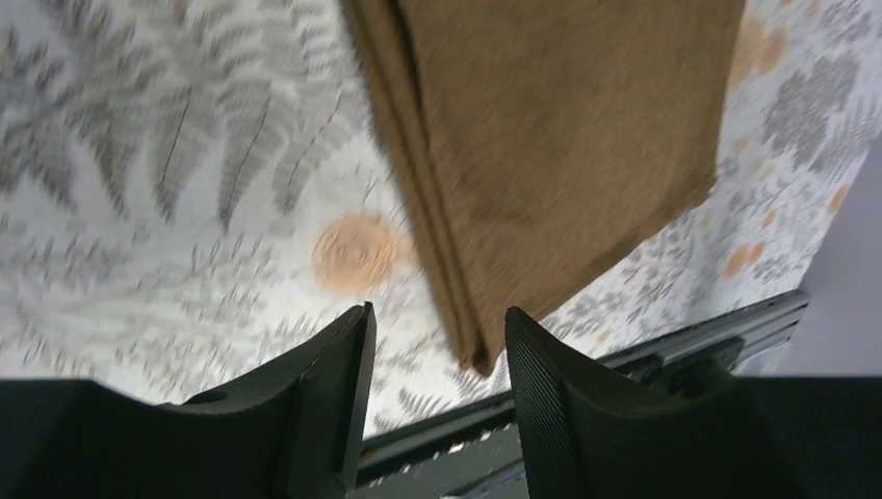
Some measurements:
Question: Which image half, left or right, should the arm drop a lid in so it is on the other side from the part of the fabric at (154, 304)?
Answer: right

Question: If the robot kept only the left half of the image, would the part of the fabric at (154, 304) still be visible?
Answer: yes

